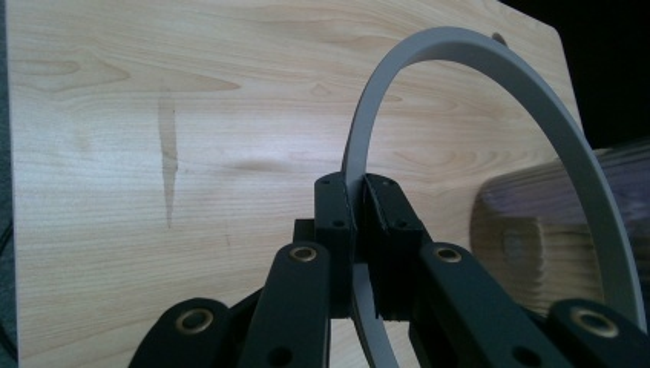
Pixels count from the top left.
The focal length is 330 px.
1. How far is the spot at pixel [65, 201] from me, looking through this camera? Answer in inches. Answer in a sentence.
Looking through the camera, the spot at pixel [65, 201] is about 7.0 inches away.
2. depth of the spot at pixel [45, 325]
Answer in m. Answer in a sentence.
Seen from the camera, the spot at pixel [45, 325] lies at a depth of 0.165 metres.
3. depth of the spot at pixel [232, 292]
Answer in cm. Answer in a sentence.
The spot at pixel [232, 292] is at a depth of 21.8 centimetres.
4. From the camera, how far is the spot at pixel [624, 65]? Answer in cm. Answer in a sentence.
Along the camera's viewing axis, the spot at pixel [624, 65] is 111.9 centimetres out.
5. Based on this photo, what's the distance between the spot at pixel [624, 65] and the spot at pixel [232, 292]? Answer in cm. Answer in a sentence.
Measured in 3D, the distance from the spot at pixel [624, 65] to the spot at pixel [232, 292] is 148.1 centimetres.
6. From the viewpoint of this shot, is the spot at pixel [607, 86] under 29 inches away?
No.
